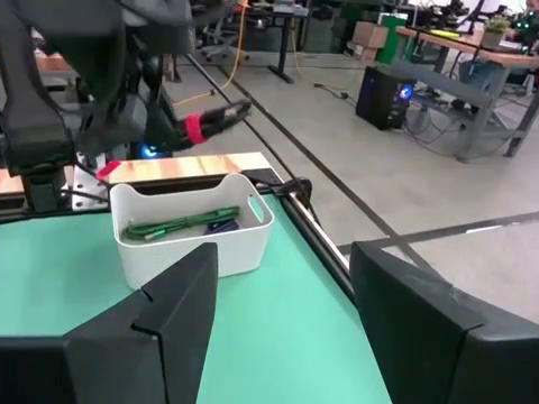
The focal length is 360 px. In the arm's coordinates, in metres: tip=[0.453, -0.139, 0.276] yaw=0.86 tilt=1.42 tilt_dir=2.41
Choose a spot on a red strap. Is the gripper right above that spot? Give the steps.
Red strap: pixel (197, 138)
Where the gripper would land: below the image
Gap right in the image ≈ -0.066 m
Gap up in the image ≈ 0.272 m
Image right, in the arm's axes = (cos(yaw), sin(yaw)) = (cos(0.86), sin(0.86)) = (0.652, 0.758)
Image up, in the arm's axes = (-sin(yaw), cos(yaw)) = (-0.758, 0.652)
Move = gap right · image right + gap up · image up = -0.066 · (0.652, 0.758) + 0.272 · (-0.758, 0.652) = (-0.249, 0.127) m
Target = tip + move = (0.453, -0.139) + (-0.249, 0.127) = (0.204, -0.012) m
Length of the move = √((-0.249)² + 0.127²) = 0.280 m
Lined up (within 0.02 m)? 0.280 ≥ 0.02, so no
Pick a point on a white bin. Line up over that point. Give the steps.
White bin: pixel (146, 257)
Where the gripper would land: below the image
Gap right in the image ≈ -0.115 m
Gap up in the image ≈ 0.236 m
Image right, in the arm's axes = (cos(yaw), sin(yaw)) = (cos(0.86), sin(0.86)) = (0.652, 0.758)
Image up, in the arm's axes = (-sin(yaw), cos(yaw)) = (-0.758, 0.652)
Move = gap right · image right + gap up · image up = -0.115 · (0.652, 0.758) + 0.236 · (-0.758, 0.652) = (-0.254, 0.067) m
Target = tip + move = (0.453, -0.139) + (-0.254, 0.067) = (0.199, -0.072) m
Length of the move = √((-0.254)² + 0.067²) = 0.263 m
Lined up before the move (within 0.02 m)? 0.263 ≥ 0.02, so no
